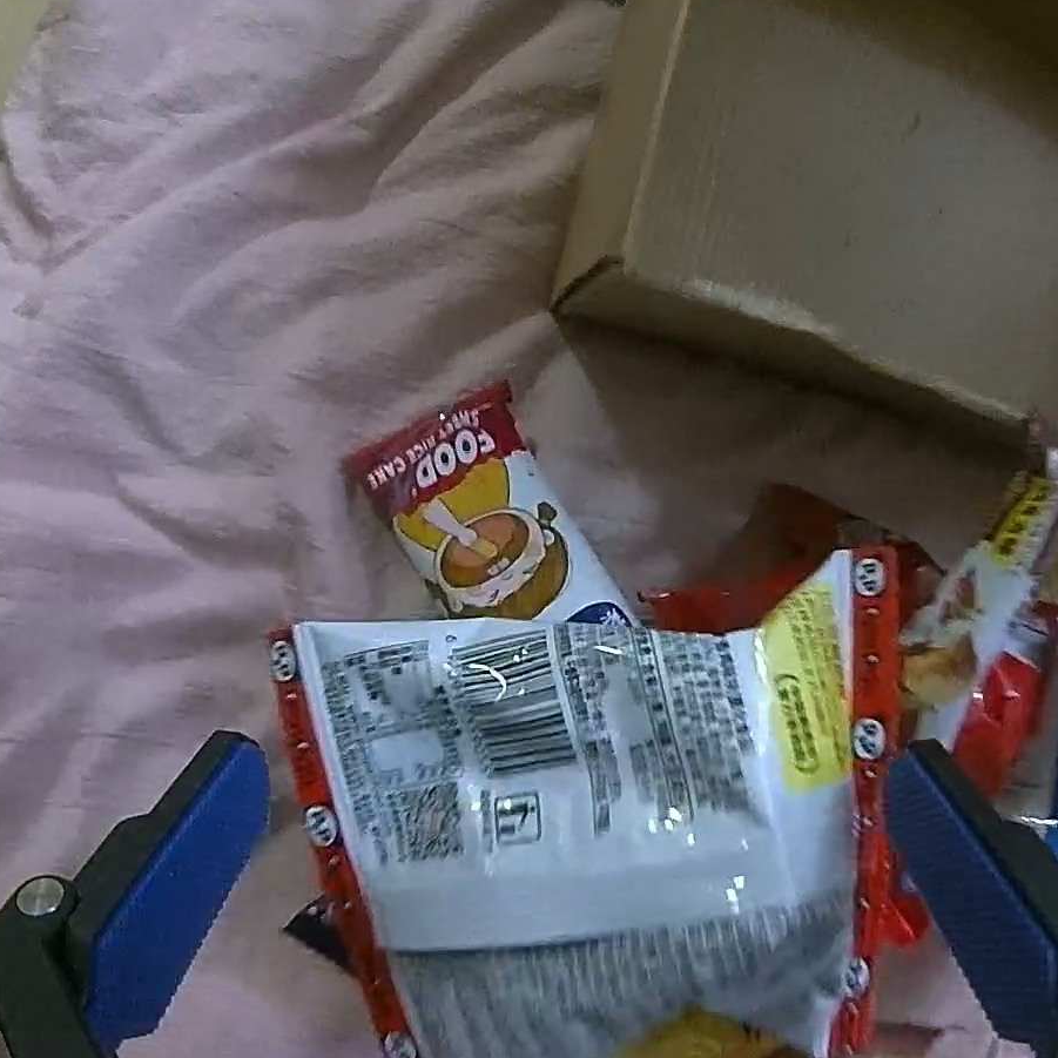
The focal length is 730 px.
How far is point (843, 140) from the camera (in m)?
0.20
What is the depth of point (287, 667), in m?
0.13
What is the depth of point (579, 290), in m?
0.15
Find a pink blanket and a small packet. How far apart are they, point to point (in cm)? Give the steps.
Pink blanket: at (273, 202), depth: about 17.8 cm
Small packet: at (455, 484), depth: about 16.2 cm
Offset across the image: about 10.2 cm
Depth offset = 17.8 - 16.2 = 1.6 cm
Straight-line distance = sqrt(offset across the image^2 + depth offset^2) = sqrt(10.2^2 + 1.6^2) = 10.3 cm
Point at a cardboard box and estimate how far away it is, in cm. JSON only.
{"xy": [931, 139], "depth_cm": 20.8}
